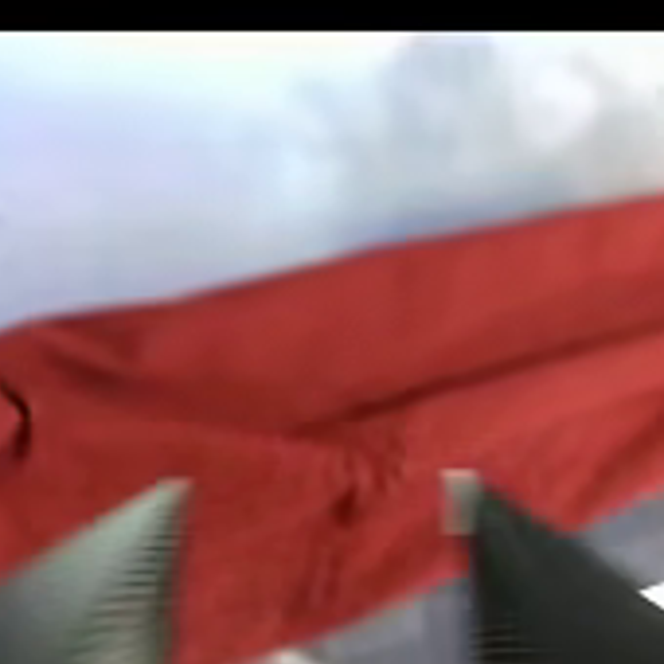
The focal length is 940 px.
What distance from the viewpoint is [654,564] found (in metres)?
0.57

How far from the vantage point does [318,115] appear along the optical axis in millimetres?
394

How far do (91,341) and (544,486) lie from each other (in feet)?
0.81

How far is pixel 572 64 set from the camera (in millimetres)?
450

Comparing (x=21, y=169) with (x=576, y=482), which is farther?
(x=576, y=482)

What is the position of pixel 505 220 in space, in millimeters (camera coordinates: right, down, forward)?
(82, -53, 449)

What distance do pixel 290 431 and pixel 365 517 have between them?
0.183 ft

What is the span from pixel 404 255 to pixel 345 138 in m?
0.06

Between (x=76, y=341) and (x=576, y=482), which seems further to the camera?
(x=576, y=482)

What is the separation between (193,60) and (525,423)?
0.23m

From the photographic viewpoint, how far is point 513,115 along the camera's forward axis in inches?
17.36

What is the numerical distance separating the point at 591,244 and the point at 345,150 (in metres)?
0.14

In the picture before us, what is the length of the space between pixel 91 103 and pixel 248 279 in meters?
0.09

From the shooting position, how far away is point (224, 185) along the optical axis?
38.3cm

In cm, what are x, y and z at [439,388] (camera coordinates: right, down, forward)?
(4.9, 2.6, 42.6)

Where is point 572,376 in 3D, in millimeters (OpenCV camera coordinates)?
(116, 22, 455)

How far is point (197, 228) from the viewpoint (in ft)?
1.25

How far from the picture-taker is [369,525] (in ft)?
1.37

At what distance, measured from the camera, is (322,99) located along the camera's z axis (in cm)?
39.4

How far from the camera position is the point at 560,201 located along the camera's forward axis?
1.528 feet
